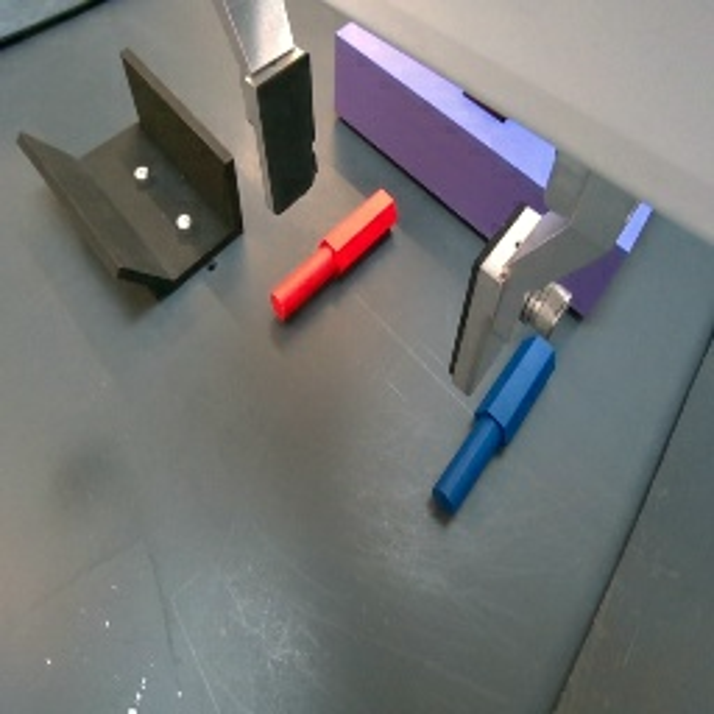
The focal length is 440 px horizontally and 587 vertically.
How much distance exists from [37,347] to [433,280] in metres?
0.252

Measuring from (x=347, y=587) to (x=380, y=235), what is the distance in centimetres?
17.2

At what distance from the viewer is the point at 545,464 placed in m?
0.250

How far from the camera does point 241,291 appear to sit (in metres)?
0.286

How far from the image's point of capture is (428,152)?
0.314 m

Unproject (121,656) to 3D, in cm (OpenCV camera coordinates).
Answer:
(-10.5, 10.4, 19.8)

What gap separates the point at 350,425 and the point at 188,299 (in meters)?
0.123

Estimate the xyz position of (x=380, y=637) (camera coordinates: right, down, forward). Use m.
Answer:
(0.015, 0.102, 0.208)

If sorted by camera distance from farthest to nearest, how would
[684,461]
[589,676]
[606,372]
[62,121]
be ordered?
[62,121]
[606,372]
[684,461]
[589,676]

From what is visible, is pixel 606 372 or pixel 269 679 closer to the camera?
pixel 269 679

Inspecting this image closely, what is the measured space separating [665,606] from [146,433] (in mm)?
267

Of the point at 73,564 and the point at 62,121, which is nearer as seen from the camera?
the point at 73,564

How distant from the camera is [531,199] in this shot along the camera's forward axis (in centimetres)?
27.4

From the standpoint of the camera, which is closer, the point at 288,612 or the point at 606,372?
the point at 288,612

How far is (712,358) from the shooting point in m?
0.277

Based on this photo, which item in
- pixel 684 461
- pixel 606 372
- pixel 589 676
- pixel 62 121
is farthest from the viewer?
pixel 62 121

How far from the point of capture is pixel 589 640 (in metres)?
0.205

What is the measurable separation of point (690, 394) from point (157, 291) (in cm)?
33.9

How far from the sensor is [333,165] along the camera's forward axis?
341mm

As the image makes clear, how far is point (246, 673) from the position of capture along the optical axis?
19.9cm

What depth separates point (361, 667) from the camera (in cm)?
20.3

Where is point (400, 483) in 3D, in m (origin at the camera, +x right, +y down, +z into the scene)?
(0.028, 0.053, 0.240)

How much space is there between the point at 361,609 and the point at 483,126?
0.235 meters
